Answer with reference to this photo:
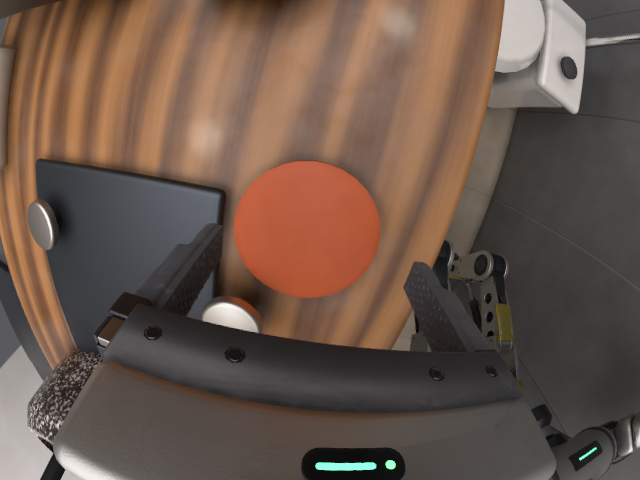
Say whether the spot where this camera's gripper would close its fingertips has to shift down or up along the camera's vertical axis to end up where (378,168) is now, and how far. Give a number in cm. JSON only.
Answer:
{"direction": "up", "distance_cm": 6.2}

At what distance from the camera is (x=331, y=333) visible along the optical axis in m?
0.246

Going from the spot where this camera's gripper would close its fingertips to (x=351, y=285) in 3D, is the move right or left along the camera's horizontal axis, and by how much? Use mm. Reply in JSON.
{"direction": "right", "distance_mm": 27}

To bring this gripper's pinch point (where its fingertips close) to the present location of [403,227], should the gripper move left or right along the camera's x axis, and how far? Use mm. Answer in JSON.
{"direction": "right", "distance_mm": 66}

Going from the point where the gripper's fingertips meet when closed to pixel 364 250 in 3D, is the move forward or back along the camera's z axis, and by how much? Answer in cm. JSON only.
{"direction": "forward", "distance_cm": 4.8}

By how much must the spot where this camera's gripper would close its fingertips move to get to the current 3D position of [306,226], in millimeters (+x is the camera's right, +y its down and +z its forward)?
(-9, -20, 41)

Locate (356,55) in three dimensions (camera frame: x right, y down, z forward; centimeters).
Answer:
(2.5, -12.7, 15.4)

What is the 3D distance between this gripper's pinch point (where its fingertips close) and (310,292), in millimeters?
71

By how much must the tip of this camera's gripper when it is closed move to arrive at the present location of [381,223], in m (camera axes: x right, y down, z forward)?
(0.048, -0.023, 0.050)

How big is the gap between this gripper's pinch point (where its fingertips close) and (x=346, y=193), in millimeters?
56

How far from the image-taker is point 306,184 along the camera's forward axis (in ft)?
0.594

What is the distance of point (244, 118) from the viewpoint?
6.76 inches

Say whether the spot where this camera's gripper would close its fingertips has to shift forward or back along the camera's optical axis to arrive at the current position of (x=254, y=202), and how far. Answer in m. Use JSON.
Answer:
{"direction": "forward", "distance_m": 0.034}

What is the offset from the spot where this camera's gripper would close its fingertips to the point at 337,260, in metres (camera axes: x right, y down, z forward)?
(0.014, 0.005, 0.051)

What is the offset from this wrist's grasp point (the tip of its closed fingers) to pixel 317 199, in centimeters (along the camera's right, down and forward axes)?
(-0.1, -3.9, 3.3)

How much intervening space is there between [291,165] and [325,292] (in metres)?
0.103

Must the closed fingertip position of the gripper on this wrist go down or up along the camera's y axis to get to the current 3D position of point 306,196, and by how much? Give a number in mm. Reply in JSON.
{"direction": "up", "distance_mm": 41}

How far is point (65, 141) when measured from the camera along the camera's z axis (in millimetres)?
167

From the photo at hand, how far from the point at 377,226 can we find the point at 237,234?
4.10 inches

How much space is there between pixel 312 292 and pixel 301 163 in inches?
4.00
